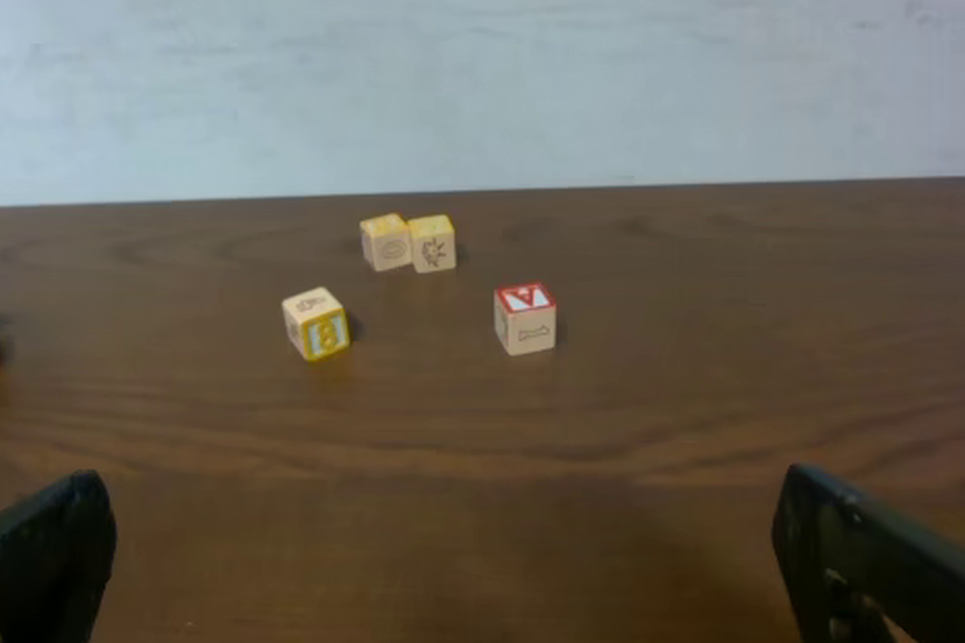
Does the direction the gripper faces take it within 4.3 centimetres of the football-and-A block at (428, 230)?

no

What forward advance puts the fingertips level with the football-and-A block at (428, 230)? Report lengths in cm.

about 37.9 centimetres

